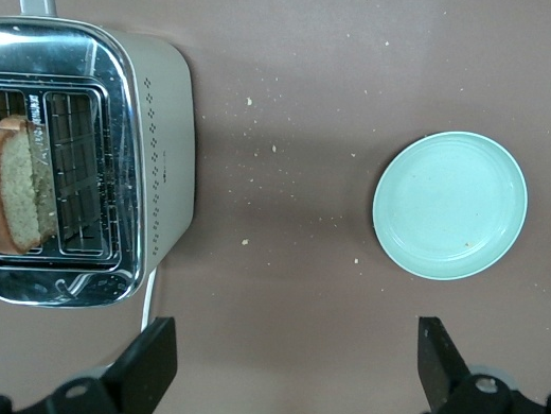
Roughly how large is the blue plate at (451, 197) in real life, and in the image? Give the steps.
True span ≈ 19.8 cm
Opposite edges: (373, 205), (526, 205)
Span in the image = 526 − 373 = 153 px
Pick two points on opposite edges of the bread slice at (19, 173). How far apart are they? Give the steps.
True span ≈ 10.5 cm
Opposite edges: (19, 118), (19, 253)
Span in the image = 253 − 118 = 135 px
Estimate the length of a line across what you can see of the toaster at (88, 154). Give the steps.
True span ≈ 24.2 cm
Opposite edges: (88, 23), (88, 306)
Span in the image = 306 − 23 = 283 px
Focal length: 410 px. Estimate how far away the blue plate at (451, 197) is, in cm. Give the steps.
Depth = focal length × true span ÷ span in the image = 410 × 19.8 ÷ 153 = 53.1 cm
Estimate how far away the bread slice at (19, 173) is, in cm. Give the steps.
Depth = focal length × true span ÷ span in the image = 410 × 10.5 ÷ 135 = 31.9 cm
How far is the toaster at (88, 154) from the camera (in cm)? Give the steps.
Depth = focal length × true span ÷ span in the image = 410 × 24.2 ÷ 283 = 35.1 cm
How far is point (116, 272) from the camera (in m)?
0.361
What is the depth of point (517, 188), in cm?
52.5
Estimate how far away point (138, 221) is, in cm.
35.4
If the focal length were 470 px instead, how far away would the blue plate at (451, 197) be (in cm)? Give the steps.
Depth = focal length × true span ÷ span in the image = 470 × 19.8 ÷ 153 = 60.8 cm
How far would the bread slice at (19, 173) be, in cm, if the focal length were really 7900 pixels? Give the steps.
Depth = focal length × true span ÷ span in the image = 7900 × 10.5 ÷ 135 = 614.4 cm
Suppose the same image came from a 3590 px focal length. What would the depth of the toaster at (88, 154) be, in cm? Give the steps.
Depth = focal length × true span ÷ span in the image = 3590 × 24.2 ÷ 283 = 307.0 cm
